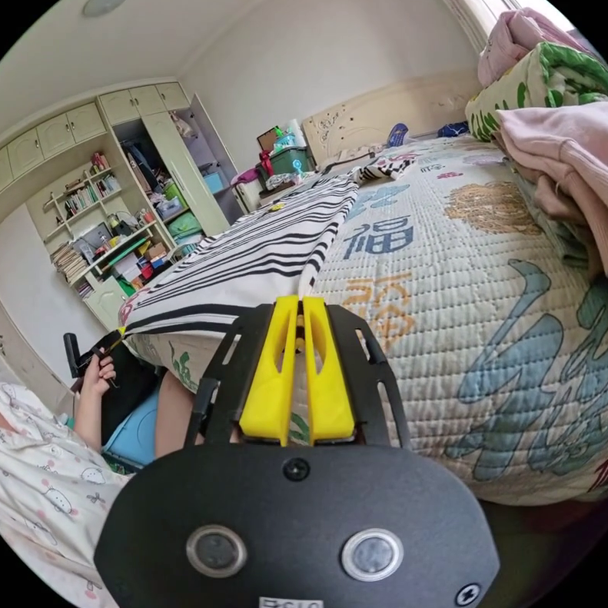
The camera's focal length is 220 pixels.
<question>Is the distance from the camera to the point at (274, 157) smaller than the distance from the camera to the point at (204, 215)? Return a boolean.</question>
<answer>true</answer>
<question>How far does the camera sit from the point at (151, 203), in m?</question>
<answer>Seen from the camera, the point at (151, 203) lies at a depth of 2.72 m.</answer>
<question>Any idea how far the point at (221, 157) is from the point at (390, 127), in m?</question>
<answer>The vector from the point at (221, 157) to the point at (390, 127) has a length of 3.07 m.</answer>
<question>Which one is deeper in the image, the point at (467, 231) or the point at (390, 127)?</question>
<answer>Between the point at (390, 127) and the point at (467, 231), the greater distance from the camera belongs to the point at (390, 127).</answer>
<question>Checking: how far is the point at (221, 157) from my camera right now, in m?</question>
<answer>The camera sees the point at (221, 157) at a depth of 3.49 m.</answer>
<question>Can you tell how far the point at (298, 178) is from the camera, in m?</question>
<answer>Looking through the camera, the point at (298, 178) is about 2.58 m away.</answer>
